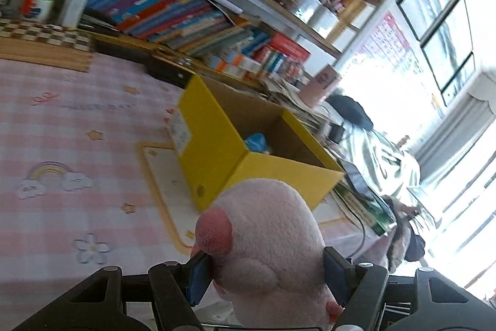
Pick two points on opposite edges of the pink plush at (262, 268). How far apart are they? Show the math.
Real span ≈ 6.0 cm
Edge pixels: (221, 296), (319, 230)
Span in the image = √((319 − 221)² + (296 − 230)²) = 118 px
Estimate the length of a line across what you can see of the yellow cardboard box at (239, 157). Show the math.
Real span ≈ 30.0 cm
Edge pixels: (169, 128), (326, 193)
Span in the image = √((326 − 169)² + (193 − 128)²) = 170 px
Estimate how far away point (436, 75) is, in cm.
212.2
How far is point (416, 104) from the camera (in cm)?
232.2
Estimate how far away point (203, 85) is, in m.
0.400
